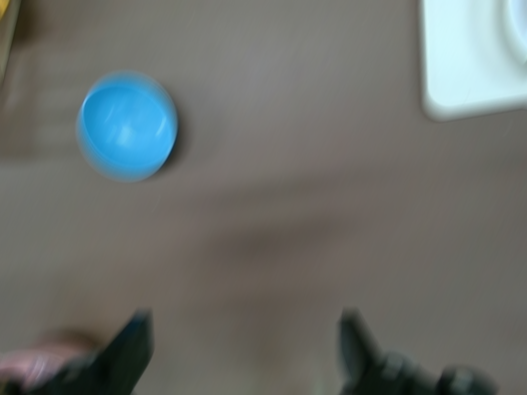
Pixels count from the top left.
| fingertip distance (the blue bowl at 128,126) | 0.417 metres |
